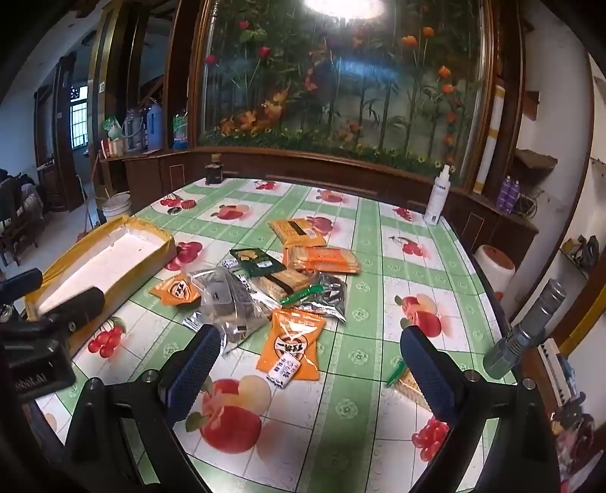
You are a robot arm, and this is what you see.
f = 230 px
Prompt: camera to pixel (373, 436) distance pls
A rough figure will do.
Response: Depth: 170 mm.

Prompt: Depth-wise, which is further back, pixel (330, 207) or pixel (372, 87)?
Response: Pixel (372, 87), it's more distant.

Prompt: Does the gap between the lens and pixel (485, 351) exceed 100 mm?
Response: yes

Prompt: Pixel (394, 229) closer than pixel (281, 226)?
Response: no

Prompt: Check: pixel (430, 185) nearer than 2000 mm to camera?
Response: yes

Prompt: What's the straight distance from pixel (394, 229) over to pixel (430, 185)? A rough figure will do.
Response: Around 882 mm.

